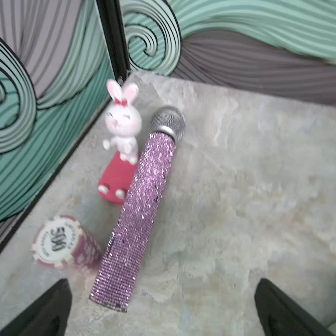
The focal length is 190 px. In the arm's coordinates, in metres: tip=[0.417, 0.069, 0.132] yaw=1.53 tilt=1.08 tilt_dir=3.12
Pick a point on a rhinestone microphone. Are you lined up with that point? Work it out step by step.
Rhinestone microphone: at (138, 208)
Going straight down, the gripper lands at: (166, 302)
Offset right in the image: about -0.029 m
Offset up in the image: about 0.080 m
Image right, in the arm's axes = (cos(yaw), sin(yaw)) = (cos(1.53), sin(1.53)) = (0.041, 0.999)
Image up, in the arm's axes = (-sin(yaw), cos(yaw)) = (-0.999, 0.041)
Move = offset right * image right + offset up * image up = -0.029 * (0.041, 0.999) + 0.080 * (-0.999, 0.041) = (-0.081, -0.026) m
Target = tip + move = (0.417, 0.069) + (-0.081, -0.026) = (0.336, 0.043) m
Length of the move = sqrt((-0.081)^2 + (-0.026)^2) = 0.085 m
Lined up (within 0.02 m)? 0.085 >= 0.02, so no
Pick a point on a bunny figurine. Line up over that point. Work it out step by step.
Bunny figurine: at (122, 128)
Going straight down, the gripper lands at: (166, 302)
Offset right in the image: about -0.048 m
Offset up in the image: about 0.156 m
Image right, in the arm's axes = (cos(yaw), sin(yaw)) = (cos(1.53), sin(1.53)) = (0.041, 0.999)
Image up, in the arm's axes = (-sin(yaw), cos(yaw)) = (-0.999, 0.041)
Move = offset right * image right + offset up * image up = -0.048 * (0.041, 0.999) + 0.156 * (-0.999, 0.041) = (-0.158, -0.042) m
Target = tip + move = (0.417, 0.069) + (-0.158, -0.042) = (0.259, 0.027) m
Length of the move = sqrt((-0.158)^2 + (-0.042)^2) = 0.163 m
Lined up to begin with (within 0.02 m)? 0.163 >= 0.02, so no
